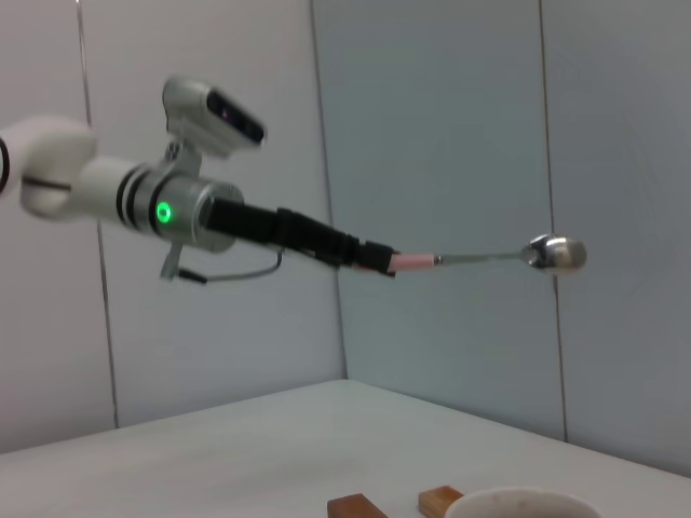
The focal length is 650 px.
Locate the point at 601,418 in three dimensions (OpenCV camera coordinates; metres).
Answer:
(0.238, 0.151, 0.631)

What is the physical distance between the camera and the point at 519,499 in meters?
0.35

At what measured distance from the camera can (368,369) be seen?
948 mm

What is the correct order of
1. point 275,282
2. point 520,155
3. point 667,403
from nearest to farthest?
1. point 667,403
2. point 520,155
3. point 275,282

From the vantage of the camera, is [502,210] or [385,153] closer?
[502,210]

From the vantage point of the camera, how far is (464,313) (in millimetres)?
771

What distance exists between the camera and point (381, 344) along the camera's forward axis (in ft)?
3.00

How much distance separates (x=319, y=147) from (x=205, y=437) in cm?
45.2

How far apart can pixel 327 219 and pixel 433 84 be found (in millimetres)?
290

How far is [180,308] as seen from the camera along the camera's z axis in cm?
88.6

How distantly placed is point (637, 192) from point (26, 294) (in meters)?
0.69

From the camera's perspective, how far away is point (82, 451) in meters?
0.74

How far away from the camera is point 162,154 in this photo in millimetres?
873

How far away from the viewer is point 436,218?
794 millimetres

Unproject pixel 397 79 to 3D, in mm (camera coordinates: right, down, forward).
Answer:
(57, -230, 830)

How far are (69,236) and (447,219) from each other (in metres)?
0.47

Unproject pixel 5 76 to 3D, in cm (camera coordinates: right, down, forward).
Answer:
(-41.1, -21.9, 78.1)

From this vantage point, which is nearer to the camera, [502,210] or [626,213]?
[626,213]

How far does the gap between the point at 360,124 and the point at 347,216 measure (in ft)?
0.44

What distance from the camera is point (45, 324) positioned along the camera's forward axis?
80.6 cm

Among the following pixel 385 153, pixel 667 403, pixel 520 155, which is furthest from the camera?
pixel 385 153

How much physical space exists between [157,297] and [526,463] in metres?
0.51

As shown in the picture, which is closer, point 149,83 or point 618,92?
point 618,92
